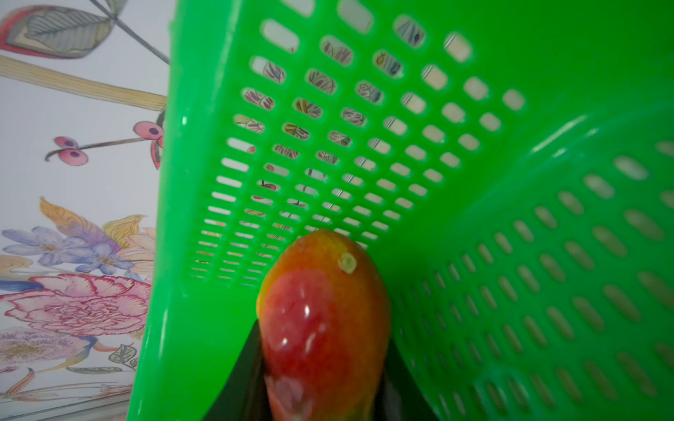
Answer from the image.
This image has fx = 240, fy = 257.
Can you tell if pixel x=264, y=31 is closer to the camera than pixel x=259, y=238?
yes

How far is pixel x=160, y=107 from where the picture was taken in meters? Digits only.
0.140

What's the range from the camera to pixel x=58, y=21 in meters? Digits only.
0.105

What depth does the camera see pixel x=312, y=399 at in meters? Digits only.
0.060

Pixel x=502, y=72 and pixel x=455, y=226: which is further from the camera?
pixel x=455, y=226

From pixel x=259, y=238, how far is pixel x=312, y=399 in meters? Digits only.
0.058

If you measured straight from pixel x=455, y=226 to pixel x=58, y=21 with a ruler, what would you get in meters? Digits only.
0.191

